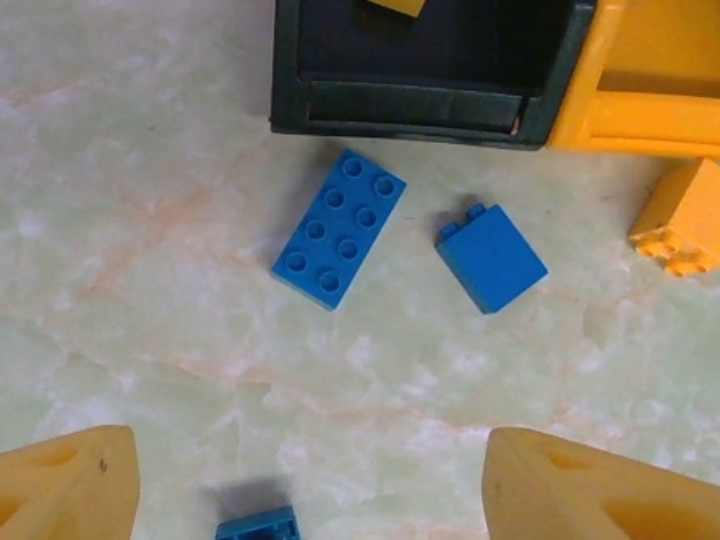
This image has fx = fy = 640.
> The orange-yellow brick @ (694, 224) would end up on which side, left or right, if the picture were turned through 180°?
left
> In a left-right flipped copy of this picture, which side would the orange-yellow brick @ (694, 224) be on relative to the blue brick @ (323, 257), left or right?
left
